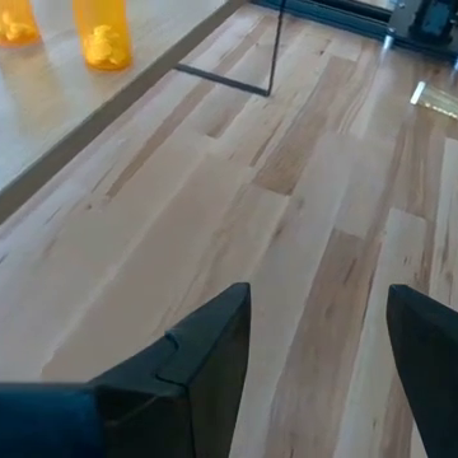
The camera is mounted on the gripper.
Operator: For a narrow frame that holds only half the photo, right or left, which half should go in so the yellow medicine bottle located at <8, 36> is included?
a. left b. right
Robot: a. left
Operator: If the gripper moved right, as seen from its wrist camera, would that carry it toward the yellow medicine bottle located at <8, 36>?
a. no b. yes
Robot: a. no
